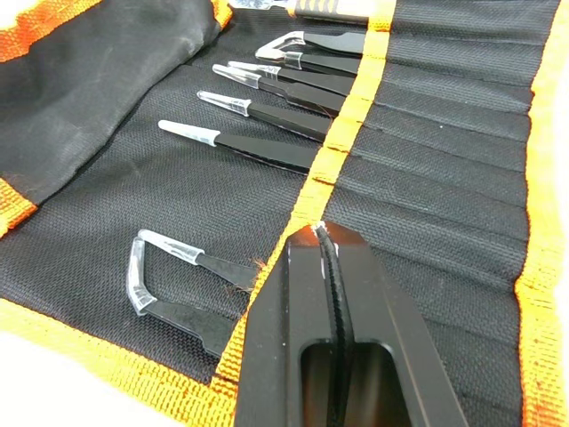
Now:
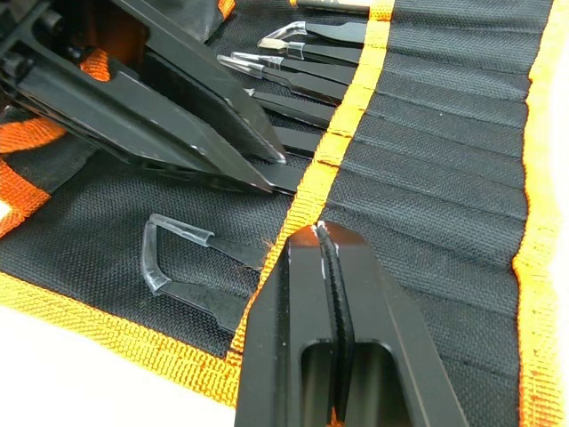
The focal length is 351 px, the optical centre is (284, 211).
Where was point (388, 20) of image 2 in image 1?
[387, 31]
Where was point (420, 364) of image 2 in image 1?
on the gripper
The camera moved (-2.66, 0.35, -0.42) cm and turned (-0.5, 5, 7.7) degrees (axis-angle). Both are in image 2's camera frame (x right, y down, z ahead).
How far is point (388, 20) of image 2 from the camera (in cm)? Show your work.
Match in image 1: (387, 31)
Lens distortion: small
Corrected for the turn = (387, 31) rotated by (0.5, -5, -7.7) degrees = (330, 20)
Disparity in x = 330 − 388 = -58 px
Pixels from centre = 330 − 284 = 46 px
Depth = (focal length × move right − pixels from centre × move ahead) / disparity = (351 × (-2.66) − 46 × (-0.42)) / (-58) = (-933.66 − (-19.32)) / (-58) = -914.34 / (-58) = 15.8 cm
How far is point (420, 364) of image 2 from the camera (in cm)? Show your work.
Match in image 1: it moves with the camera, so can't triangulate
Depth ≈ 5.5 cm
